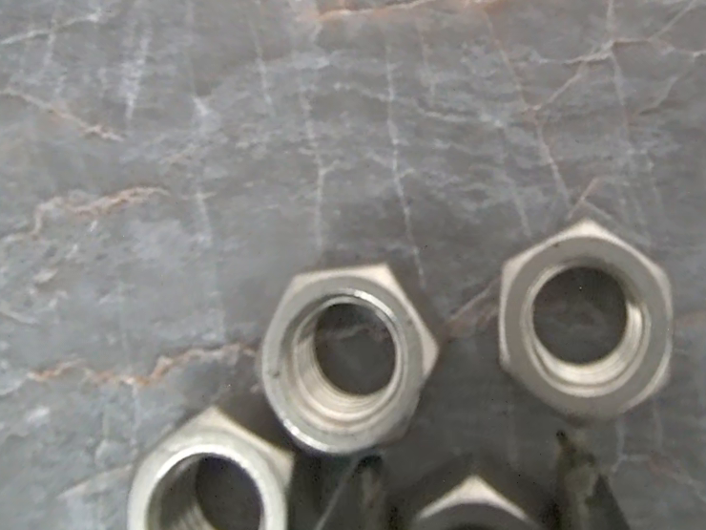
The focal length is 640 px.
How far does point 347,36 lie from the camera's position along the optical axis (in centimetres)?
10.3

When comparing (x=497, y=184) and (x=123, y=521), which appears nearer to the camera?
(x=497, y=184)

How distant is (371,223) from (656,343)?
46 millimetres

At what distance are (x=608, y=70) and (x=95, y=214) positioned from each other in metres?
0.087

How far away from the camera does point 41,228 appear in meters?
0.119

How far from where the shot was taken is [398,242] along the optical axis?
105mm

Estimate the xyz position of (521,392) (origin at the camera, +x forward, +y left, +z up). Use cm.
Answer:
(10.2, -2.7, -1.8)

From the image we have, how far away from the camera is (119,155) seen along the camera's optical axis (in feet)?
0.377

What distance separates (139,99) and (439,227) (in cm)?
5.4

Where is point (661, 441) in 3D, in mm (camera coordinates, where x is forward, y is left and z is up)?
(98, -47, -25)

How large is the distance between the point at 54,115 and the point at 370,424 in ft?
0.235

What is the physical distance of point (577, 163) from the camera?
9.6 cm

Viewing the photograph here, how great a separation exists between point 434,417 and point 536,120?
46 millimetres

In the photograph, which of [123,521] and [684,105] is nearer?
[684,105]

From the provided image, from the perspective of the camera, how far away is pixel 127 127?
114 mm

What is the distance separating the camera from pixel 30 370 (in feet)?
0.400

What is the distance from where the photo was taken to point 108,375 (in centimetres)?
11.9

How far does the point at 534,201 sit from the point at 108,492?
0.080 metres

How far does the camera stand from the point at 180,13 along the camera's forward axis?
110mm

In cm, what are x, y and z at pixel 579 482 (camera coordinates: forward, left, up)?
(8.8, -3.0, -2.6)
